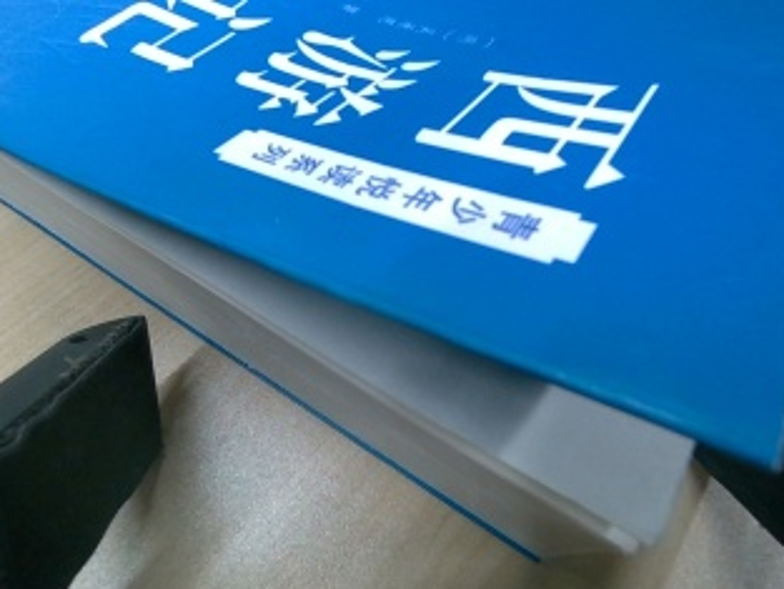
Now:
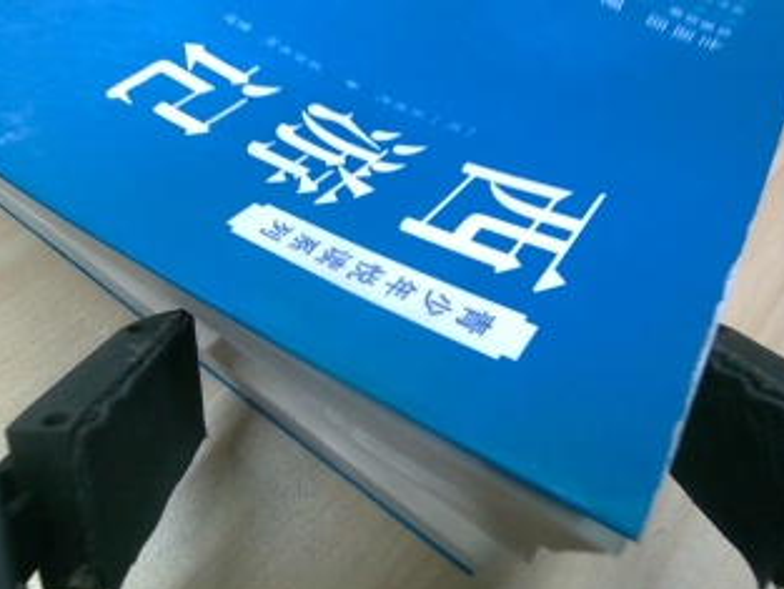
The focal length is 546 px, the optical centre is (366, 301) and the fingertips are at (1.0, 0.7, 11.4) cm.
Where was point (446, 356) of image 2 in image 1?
[483, 265]
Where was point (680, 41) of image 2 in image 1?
out of view
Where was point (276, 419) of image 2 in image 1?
[288, 390]
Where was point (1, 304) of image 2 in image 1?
out of view
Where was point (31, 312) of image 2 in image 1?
[10, 293]
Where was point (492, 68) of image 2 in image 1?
out of view
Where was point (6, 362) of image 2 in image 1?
out of view
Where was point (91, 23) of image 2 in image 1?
out of view
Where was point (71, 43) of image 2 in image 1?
out of view
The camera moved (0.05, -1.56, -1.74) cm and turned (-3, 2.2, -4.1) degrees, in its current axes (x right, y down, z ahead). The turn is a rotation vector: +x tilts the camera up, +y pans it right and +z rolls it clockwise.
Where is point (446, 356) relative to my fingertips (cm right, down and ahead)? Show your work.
In image 1: (483, 265)
Lens distortion: small
Corrected for the turn = (483, 265) rotated by (3, -2.2, 4.1) degrees = (465, 244)
Parallax in y = 244 - 356 = -112 px
Pixels from centre = 244 - 301 = -57 px
Depth = (focal length × move down - pixels from centre × move ahead) / parallax = (546 × (-1.56) - (-57) × (-1.74)) / (-112) = (-851.76 - 99.18) / (-112) = -950.94 / (-112) = 8.5 cm
Right of the camera = (x - centre x) × depth / focal length = (446 - 366) × 8.5 / 546 = 1.2 cm
Down from the camera = (y - centre y) × depth / focal length = (356 - 301) × 8.5 / 546 = 0.9 cm
Offset = (right, down, depth) - fingertips = (1.2, 0.9, 8.5) - (1.0, 0.7, 11.4) = (0.2, 0.2, -2.9) cm
Would the fingertips close on that exact spot? maybe
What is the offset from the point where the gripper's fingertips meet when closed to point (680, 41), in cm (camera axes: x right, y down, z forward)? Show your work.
In image 1: out of view, so can't triangulate
Depth by eye ≈ 11.5 cm
Right of the camera = (x - centre x) × depth / focal length = (680 - 366) × 11.5 / 546 = 6.6 cm
Down from the camera = (y - centre y) × depth / focal length = (41 - 301) × 11.5 / 546 = -5.5 cm
Offset = (right, down, depth) - fingertips = (6.6, -5.5, 11.5) - (1.0, 0.7, 11.4) = (5.6, -6.2, 0.1) cm
Would the fingertips close on that exact spot? no
